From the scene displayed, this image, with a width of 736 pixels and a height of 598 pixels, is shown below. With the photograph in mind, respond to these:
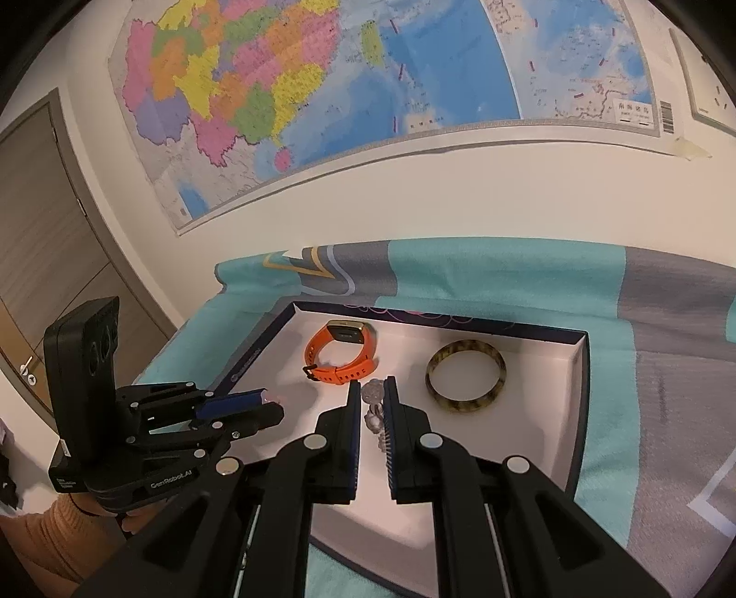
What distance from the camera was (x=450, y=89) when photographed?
17.4 centimetres

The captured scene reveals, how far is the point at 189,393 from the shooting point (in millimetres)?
176

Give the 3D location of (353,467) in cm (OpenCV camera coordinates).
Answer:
(-0.5, 4.2, 7.1)

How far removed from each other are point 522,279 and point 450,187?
11.4 centimetres

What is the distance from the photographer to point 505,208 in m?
0.23

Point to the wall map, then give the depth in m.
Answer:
[345, 92], 0.212 m

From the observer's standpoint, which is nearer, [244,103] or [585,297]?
[585,297]

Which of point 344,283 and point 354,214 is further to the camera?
point 344,283

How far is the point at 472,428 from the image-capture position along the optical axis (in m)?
0.17

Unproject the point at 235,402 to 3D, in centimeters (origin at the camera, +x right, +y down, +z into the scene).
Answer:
(-9.6, 6.0, 17.8)

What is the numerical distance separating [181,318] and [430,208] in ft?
4.70

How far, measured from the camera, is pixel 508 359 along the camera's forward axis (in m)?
0.20

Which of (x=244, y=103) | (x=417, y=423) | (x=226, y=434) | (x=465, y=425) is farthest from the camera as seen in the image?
(x=244, y=103)

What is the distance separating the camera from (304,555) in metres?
0.04

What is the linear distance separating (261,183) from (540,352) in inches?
15.58

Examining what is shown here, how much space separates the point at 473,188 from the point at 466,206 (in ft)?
0.07

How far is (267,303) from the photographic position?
0.41 m

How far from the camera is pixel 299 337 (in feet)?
1.01
